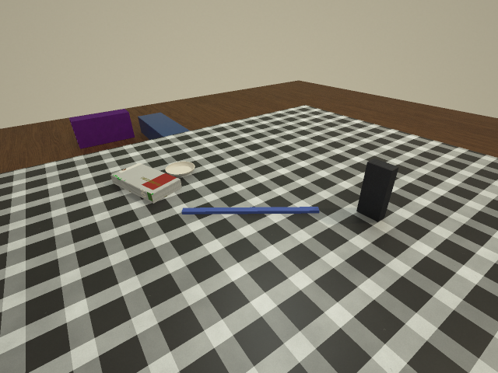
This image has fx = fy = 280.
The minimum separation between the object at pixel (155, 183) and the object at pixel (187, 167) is 12 millimeters.
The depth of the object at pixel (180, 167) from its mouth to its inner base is 7 millimeters.
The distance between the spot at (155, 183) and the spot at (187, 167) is 91 millimeters.
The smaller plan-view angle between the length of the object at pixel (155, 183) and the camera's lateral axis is 36 deg.
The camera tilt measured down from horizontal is 31 deg.
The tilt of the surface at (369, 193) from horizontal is 90 deg.
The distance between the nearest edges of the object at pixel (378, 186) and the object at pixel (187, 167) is 280 millimeters.
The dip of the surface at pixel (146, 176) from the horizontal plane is 0 deg.
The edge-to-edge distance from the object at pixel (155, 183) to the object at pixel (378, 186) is 273 millimeters.
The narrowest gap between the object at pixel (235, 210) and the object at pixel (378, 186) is 53 millimeters.
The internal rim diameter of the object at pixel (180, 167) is 51 millimeters.
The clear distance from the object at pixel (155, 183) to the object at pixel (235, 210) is 50 millimeters.
